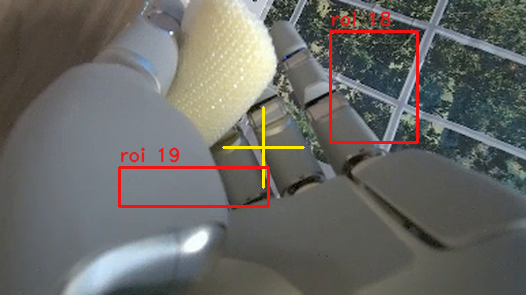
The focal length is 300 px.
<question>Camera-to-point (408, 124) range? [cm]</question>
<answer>About 49.2 centimeters</answer>
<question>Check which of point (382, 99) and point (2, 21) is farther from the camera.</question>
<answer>Point (382, 99)</answer>
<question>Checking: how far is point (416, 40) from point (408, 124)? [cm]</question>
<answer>About 12.7 centimeters</answer>
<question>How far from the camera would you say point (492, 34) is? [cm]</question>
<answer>About 51.8 centimeters</answer>
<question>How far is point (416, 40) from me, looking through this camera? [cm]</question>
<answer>About 51.5 centimeters</answer>
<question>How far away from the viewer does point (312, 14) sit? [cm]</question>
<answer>About 52.2 centimeters</answer>
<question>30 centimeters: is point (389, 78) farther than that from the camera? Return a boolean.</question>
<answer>True</answer>
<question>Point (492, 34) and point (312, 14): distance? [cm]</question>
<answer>About 25.9 centimeters</answer>
